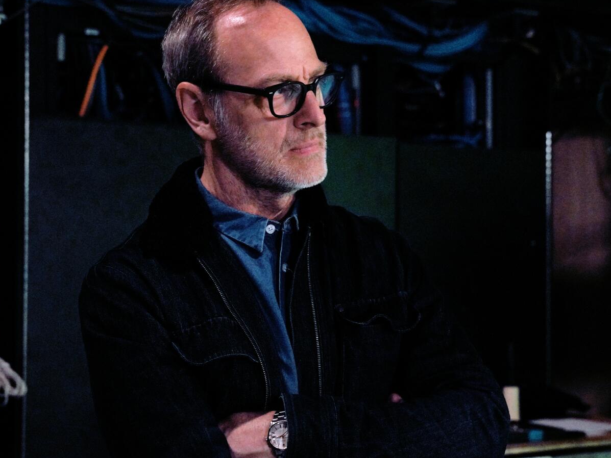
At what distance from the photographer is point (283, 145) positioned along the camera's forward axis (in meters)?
1.46

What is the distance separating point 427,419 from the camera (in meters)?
1.42

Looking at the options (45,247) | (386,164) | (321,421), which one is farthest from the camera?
(386,164)

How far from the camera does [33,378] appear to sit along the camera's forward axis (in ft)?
9.46

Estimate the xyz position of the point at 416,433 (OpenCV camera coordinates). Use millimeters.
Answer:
(165, 304, 1394)

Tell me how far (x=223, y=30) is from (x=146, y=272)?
401 millimetres

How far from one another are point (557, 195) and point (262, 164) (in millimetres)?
3295

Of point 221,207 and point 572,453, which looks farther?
point 572,453

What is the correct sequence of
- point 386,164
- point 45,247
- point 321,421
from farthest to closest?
1. point 386,164
2. point 45,247
3. point 321,421

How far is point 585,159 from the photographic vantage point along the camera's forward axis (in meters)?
4.37

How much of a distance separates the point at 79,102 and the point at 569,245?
241 cm

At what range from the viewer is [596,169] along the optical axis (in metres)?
4.34

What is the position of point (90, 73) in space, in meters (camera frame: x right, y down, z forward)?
(-0.72, -0.52, 3.17)

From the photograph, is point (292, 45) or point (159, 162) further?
point (159, 162)

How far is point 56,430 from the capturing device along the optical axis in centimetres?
291

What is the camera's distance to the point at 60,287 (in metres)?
2.93

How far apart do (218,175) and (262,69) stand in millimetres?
207

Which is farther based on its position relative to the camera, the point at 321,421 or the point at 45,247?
the point at 45,247

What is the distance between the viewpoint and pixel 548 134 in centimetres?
389

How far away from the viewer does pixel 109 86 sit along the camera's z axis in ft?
10.7

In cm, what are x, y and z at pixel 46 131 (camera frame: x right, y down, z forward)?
(-81, -30, 292)

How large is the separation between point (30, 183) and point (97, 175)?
0.69 ft

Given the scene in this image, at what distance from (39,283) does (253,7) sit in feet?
5.45
